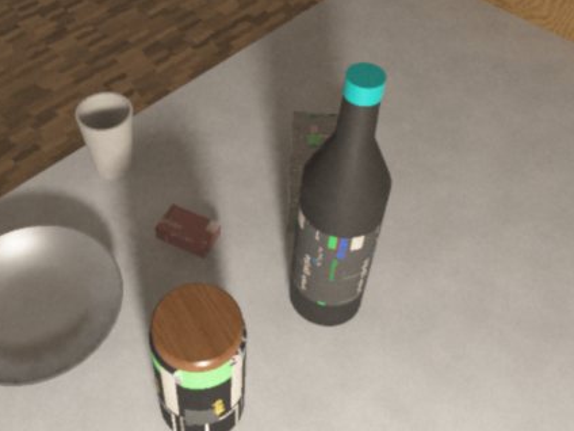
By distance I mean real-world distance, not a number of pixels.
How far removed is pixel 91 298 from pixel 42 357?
75 mm

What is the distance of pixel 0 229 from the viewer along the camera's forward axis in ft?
2.53

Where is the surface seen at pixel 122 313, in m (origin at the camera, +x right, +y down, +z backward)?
(-0.171, 0.102, -0.718)

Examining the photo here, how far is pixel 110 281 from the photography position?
711mm

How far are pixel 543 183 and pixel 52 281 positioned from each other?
1.912 ft

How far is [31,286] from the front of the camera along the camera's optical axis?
0.72 m

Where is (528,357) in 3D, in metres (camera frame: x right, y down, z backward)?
(0.232, 0.135, -0.725)

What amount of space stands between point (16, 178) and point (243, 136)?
45.44 inches

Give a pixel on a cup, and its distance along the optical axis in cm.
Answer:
(107, 142), 76.7 cm

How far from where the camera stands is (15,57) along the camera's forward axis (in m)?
2.13

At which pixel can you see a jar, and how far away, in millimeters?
(199,361), 530 millimeters

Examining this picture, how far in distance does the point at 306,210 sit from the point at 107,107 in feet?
1.06

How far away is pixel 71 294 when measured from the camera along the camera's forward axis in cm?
72.2

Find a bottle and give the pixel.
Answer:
[341, 206]

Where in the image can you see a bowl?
[30, 305]

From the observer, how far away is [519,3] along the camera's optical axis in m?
1.06

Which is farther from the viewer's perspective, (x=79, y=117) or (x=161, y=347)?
(x=79, y=117)

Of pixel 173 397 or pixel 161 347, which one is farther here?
pixel 173 397

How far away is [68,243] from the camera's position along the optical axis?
73.6 cm

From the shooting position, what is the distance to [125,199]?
0.81 m
